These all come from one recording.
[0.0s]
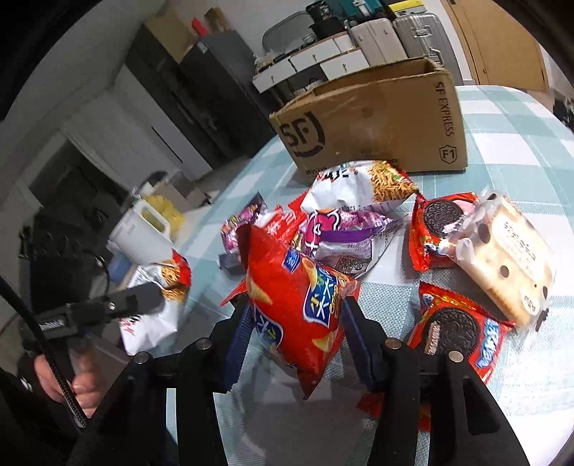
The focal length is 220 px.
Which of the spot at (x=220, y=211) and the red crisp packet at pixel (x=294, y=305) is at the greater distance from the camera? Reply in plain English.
The spot at (x=220, y=211) lies farther out.
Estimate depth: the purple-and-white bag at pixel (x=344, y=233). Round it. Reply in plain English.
Around 13 centimeters.
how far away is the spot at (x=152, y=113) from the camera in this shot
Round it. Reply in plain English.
Estimated at 211 centimeters.
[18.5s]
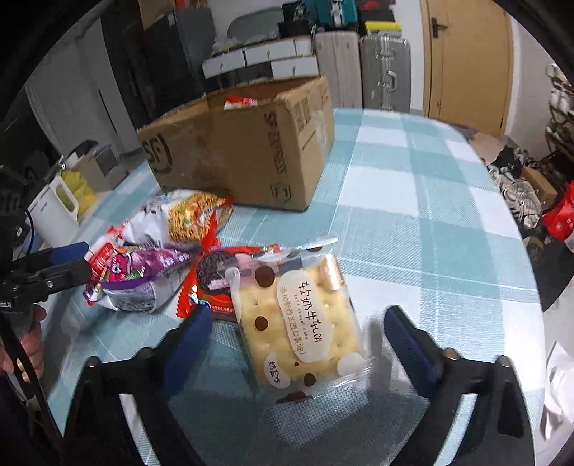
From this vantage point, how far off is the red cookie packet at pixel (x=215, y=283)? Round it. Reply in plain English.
Around 13 centimeters.
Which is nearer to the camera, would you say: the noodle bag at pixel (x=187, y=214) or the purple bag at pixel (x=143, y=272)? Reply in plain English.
Going with the purple bag.
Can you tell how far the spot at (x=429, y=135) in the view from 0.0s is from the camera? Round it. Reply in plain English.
Around 13 centimeters.
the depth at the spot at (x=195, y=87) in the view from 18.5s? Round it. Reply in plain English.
Looks like 141 centimeters.
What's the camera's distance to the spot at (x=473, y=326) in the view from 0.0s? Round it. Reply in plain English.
It's roughly 7 centimeters from the lens.
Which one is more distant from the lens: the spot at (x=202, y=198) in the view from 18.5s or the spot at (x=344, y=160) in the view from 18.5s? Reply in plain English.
The spot at (x=344, y=160) in the view from 18.5s is further away.
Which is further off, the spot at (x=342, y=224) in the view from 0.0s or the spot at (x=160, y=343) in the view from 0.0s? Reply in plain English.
Probably the spot at (x=160, y=343) in the view from 0.0s.
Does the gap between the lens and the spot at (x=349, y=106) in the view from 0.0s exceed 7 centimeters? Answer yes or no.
Yes
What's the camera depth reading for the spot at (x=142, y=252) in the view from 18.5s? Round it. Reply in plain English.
13 centimeters from the camera.
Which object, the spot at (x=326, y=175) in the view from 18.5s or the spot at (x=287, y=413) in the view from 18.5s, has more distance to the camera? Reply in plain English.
My answer is the spot at (x=326, y=175) in the view from 18.5s.
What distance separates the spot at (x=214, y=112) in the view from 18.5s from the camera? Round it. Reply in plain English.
Close to 14 centimeters.
